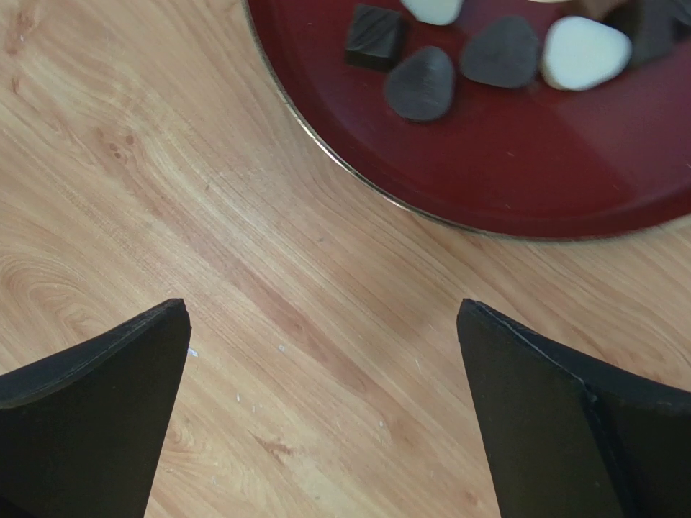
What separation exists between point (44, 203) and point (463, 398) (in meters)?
0.27

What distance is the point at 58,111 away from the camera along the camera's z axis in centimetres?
25.8

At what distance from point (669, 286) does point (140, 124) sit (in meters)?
0.29

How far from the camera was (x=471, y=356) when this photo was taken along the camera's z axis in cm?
13.6

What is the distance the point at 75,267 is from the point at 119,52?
0.13 m

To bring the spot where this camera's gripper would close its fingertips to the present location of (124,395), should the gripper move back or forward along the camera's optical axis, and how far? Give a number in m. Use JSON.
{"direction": "back", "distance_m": 0.050}

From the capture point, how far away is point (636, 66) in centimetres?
22.2

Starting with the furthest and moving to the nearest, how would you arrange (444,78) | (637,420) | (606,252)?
(606,252) → (444,78) → (637,420)

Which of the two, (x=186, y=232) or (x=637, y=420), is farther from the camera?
(x=186, y=232)

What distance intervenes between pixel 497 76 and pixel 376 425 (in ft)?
0.62

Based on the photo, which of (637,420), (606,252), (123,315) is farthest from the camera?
(123,315)

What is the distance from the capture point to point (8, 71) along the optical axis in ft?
0.85

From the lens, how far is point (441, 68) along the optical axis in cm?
21.7

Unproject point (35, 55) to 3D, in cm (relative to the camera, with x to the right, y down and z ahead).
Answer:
(-17.9, -11.8, 25.6)

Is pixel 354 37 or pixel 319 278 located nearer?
pixel 354 37

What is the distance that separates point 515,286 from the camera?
0.804 ft

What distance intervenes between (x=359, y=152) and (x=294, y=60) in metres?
0.06

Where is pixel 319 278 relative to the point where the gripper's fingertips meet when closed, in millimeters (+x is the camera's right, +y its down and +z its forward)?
(-7, -6, 104)

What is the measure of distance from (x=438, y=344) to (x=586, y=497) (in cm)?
17.4

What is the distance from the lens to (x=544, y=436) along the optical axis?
0.09 metres

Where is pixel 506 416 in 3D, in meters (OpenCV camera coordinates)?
(0.038, 0.037, 0.110)

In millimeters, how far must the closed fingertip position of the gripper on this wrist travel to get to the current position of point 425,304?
113

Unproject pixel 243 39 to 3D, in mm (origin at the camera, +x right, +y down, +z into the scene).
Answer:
(-55, -118, 245)

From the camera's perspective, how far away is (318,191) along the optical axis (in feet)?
0.82

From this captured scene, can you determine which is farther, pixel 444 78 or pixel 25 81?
pixel 25 81

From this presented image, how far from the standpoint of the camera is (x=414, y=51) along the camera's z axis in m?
0.23

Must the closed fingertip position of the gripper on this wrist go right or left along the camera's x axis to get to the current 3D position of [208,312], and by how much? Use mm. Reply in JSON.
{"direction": "left", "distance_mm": 71}
